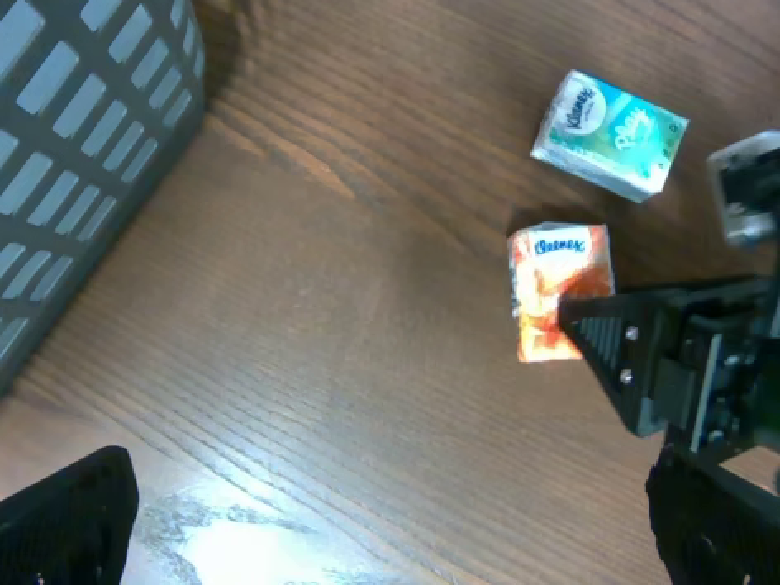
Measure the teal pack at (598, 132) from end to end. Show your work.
True size ≈ 7.6 cm
Endpoints: (548, 110), (671, 164)
Size in pixels = √((671 - 548)² + (164 - 110)²) = 134 px
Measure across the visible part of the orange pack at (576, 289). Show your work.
True size ≈ 5.5 cm
Endpoints: (513, 294), (614, 287)
Size in pixels = √((614 - 513)² + (294 - 287)²) = 101 px
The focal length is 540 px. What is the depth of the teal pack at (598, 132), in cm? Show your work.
Distance = focal length × true size / size in pixels = 540 × 7.6 / 134 = 30.6 cm
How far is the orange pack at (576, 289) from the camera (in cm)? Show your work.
Distance = focal length × true size / size in pixels = 540 × 5.5 / 101 = 29.4 cm
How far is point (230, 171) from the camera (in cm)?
33.0
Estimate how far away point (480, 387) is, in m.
0.315
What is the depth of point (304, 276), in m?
0.322
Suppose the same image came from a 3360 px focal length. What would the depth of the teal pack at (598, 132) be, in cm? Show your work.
Distance = focal length × true size / size in pixels = 3360 × 7.6 / 134 = 190.6 cm
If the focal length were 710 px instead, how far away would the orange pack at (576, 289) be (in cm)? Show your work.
Distance = focal length × true size / size in pixels = 710 × 5.5 / 101 = 38.7 cm
